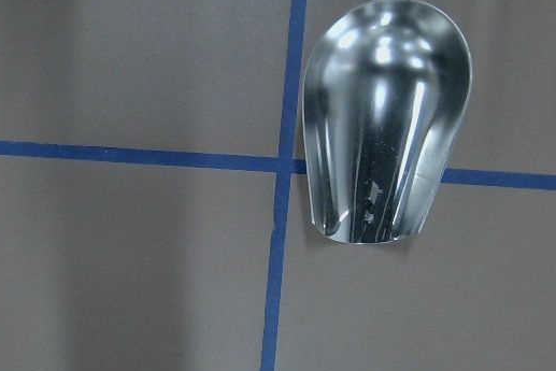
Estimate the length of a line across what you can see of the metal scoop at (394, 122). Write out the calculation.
Physical size: about 9.4 cm
Edges: (304, 93), (453, 142)
Apparent size = sqrt((453 - 304)^2 + (142 - 93)^2) = 157 px
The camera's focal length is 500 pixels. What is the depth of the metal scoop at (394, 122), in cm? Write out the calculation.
Distance from the camera = focal length * physical size / apparent size = 500 * 9.4 / 157 = 29.9 cm
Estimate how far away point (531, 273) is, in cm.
33.4
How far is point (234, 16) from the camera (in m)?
0.333
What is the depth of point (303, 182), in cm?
33.9
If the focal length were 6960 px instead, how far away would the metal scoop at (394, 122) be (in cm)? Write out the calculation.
Distance from the camera = focal length * physical size / apparent size = 6960 * 9.4 / 157 = 416.7 cm
